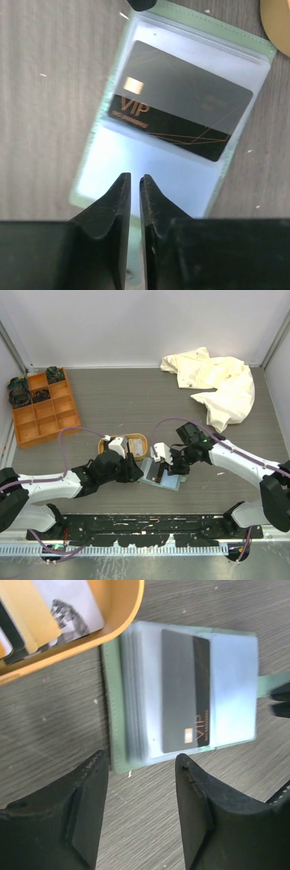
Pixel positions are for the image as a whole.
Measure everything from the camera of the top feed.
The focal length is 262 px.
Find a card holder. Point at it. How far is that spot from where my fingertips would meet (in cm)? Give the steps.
Where the fingertips would meet: at (133, 180), depth ~ 14.9 cm
Card holder: at (145, 163), depth ~ 19.0 cm
Forward = object depth - fingertip depth = 19.0 - 14.9 = 4.1 cm
Right of the fingertips ~ 0.8 cm
Down from the fingertips ~ -0.7 cm
Straight-line distance = sqrt(forward**2 + right**2 + down**2) = sqrt(4.1**2 + 0.8**2 + (-0.7)**2) = 4.2 cm
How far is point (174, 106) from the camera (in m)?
0.177
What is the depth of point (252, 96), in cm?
17.4
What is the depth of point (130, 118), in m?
0.181
